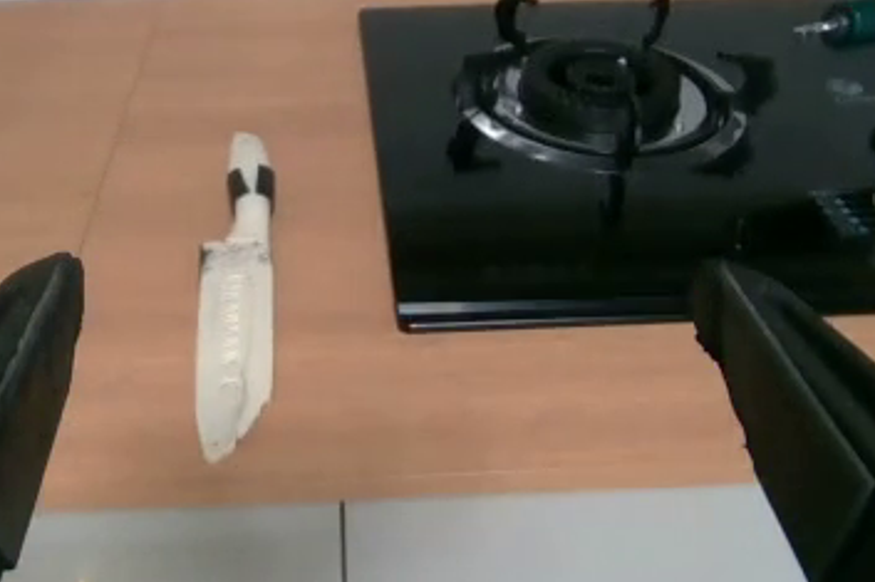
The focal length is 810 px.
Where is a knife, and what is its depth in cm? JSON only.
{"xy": [231, 308], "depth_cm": 39.4}
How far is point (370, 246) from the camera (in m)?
0.447
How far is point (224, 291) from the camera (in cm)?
40.3
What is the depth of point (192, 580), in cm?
42.2
